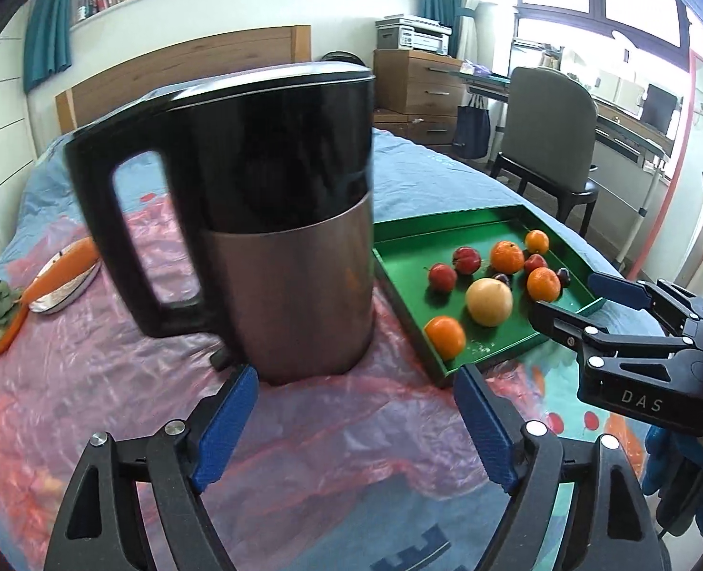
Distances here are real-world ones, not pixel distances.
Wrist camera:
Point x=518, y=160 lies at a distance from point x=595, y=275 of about 111 centimetres.
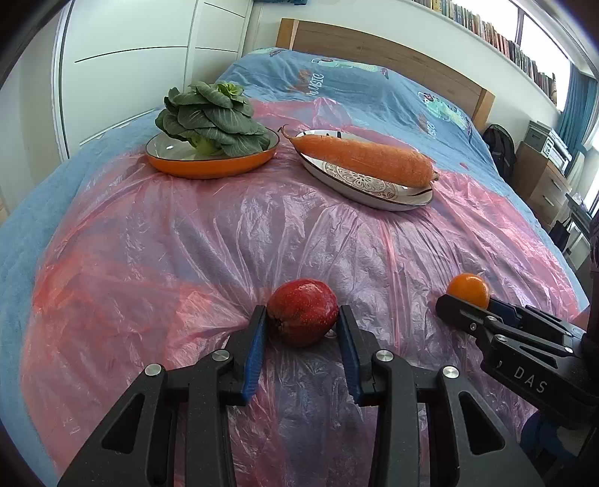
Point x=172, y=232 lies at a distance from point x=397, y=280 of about 16 centimetres.
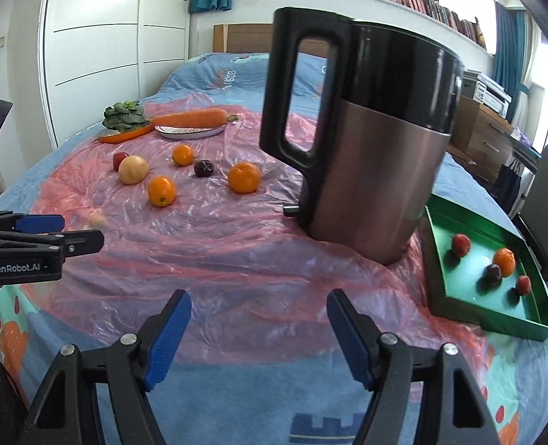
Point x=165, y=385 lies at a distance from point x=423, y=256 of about 30 centimetres.
